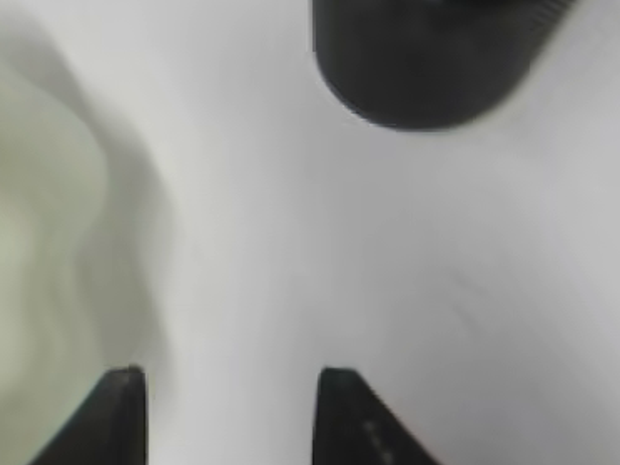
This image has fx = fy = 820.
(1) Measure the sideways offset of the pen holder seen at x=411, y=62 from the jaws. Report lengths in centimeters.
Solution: right: 5
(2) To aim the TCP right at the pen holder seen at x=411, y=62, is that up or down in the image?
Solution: up
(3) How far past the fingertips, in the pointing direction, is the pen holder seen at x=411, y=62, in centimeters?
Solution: 11
